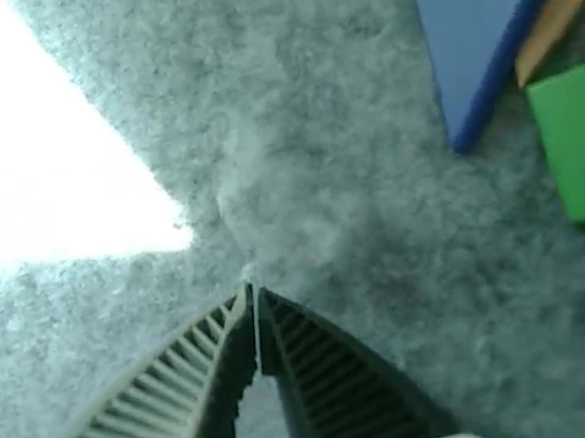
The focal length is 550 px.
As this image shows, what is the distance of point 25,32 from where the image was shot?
192 millimetres

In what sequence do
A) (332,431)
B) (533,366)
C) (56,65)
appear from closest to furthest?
(332,431), (533,366), (56,65)

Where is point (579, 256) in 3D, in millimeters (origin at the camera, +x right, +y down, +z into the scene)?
(65, 9, 125)

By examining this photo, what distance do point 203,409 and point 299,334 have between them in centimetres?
2.8

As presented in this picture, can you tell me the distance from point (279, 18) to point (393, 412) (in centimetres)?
11.7

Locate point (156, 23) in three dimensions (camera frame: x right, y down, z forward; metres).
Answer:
(-0.043, -0.061, 0.174)

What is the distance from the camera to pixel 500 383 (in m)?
0.126

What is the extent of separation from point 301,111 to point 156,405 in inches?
3.60

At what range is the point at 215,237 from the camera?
6.17 inches

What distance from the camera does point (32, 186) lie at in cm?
18.1

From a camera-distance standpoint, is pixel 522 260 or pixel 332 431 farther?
pixel 522 260

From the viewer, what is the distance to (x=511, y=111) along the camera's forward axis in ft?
0.440

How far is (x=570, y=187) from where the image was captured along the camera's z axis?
11.9 centimetres

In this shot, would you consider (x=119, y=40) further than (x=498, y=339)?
Yes

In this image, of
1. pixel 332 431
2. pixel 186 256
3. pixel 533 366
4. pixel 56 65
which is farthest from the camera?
pixel 56 65

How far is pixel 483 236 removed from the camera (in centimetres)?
13.2

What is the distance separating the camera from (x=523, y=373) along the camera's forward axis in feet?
0.410

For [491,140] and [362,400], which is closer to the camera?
[362,400]

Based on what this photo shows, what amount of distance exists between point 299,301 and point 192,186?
0.047 m

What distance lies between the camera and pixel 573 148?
0.119 metres

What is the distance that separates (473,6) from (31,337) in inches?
6.12

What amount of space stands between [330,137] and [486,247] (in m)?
0.050

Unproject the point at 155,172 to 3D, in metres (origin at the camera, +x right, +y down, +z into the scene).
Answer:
(-0.041, -0.014, 0.166)
